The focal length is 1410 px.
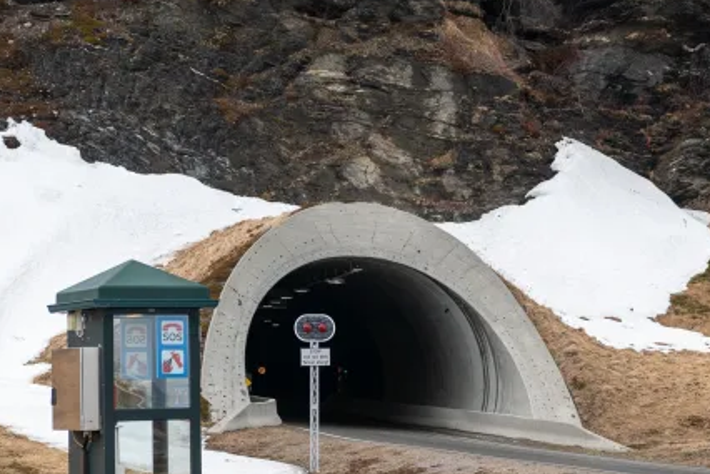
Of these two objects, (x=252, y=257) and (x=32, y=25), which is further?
(x=32, y=25)

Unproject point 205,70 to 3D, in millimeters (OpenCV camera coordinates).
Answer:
(-5790, -6447, 55469)

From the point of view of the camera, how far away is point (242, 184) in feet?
171

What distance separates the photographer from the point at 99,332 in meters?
16.5

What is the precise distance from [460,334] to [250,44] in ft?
72.3

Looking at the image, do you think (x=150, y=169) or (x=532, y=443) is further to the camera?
(x=150, y=169)

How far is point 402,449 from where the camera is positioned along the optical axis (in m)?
28.4

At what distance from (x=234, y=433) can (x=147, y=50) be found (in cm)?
2523

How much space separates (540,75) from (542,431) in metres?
28.6

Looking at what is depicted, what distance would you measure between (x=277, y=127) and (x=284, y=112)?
85cm

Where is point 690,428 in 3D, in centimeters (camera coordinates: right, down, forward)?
(851, 484, 3537)

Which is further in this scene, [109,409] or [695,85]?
[695,85]

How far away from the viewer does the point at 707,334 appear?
44.6 metres

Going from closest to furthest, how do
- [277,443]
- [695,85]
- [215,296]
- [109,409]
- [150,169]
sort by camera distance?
[109,409] → [277,443] → [215,296] → [150,169] → [695,85]

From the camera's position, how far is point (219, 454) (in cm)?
2809

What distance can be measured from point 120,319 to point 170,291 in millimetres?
666

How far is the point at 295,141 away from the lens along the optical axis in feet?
178

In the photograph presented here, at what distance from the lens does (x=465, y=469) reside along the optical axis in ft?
82.6

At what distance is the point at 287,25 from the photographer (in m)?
57.7

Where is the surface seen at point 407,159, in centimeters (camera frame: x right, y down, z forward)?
(203, -300, 5475)

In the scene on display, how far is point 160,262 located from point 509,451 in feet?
52.5

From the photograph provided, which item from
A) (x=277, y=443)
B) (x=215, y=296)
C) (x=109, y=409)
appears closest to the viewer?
(x=109, y=409)

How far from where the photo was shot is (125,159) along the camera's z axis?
166 ft
